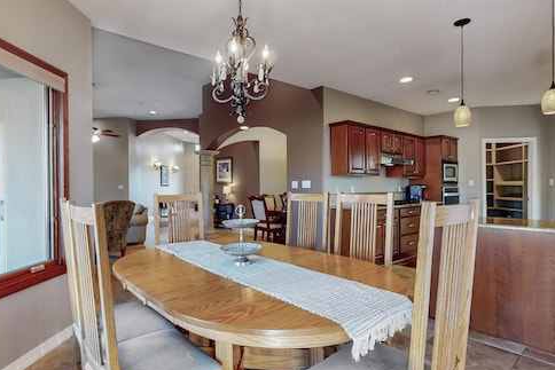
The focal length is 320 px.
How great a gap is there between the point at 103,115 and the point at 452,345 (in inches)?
336

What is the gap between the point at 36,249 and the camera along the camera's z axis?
91.2 inches

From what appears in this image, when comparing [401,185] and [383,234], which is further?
[401,185]

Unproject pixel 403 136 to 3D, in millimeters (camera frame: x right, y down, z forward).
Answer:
(2154, -837, 5859)

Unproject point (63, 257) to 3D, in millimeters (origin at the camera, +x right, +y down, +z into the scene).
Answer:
(-1699, 573, 2375)

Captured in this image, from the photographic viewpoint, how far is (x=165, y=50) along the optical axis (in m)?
4.06

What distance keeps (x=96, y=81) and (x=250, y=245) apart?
4.83m

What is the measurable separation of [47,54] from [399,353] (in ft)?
9.51

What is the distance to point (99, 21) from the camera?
275 centimetres

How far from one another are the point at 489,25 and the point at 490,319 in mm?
2524

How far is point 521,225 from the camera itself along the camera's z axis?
254 cm

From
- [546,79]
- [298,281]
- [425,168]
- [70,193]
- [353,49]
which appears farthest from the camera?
[425,168]

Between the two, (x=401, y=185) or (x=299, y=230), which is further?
(x=401, y=185)

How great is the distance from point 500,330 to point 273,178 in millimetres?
7284

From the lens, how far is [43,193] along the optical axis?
7.68ft

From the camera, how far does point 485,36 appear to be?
3.32m

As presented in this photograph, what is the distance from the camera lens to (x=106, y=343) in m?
1.00

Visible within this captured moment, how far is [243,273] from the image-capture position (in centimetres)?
159

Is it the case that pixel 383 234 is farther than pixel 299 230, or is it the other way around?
pixel 383 234

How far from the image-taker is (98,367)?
1.11m

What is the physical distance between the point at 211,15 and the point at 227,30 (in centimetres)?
30

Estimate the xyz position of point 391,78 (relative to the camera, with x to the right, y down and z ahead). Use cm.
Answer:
(151, -144, 452)

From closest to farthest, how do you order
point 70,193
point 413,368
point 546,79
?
point 413,368 < point 70,193 < point 546,79
